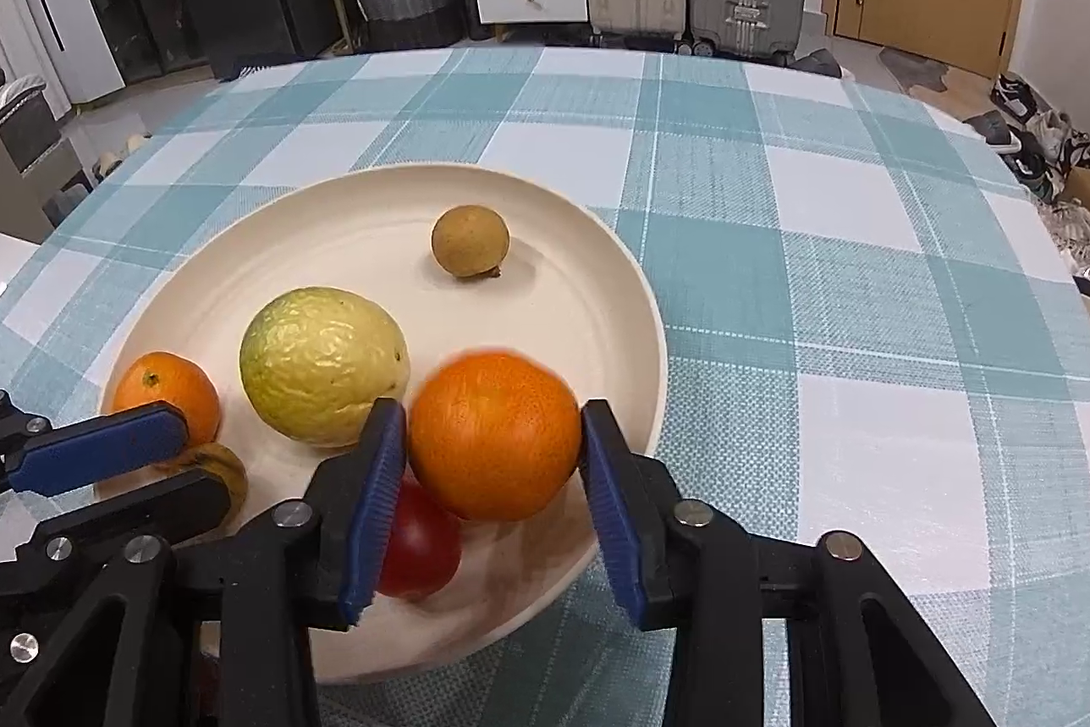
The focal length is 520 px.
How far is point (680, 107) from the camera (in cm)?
31.6
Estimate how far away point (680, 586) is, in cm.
6.4
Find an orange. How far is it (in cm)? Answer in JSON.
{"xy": [493, 437], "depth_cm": 10.5}
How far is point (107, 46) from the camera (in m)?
2.21
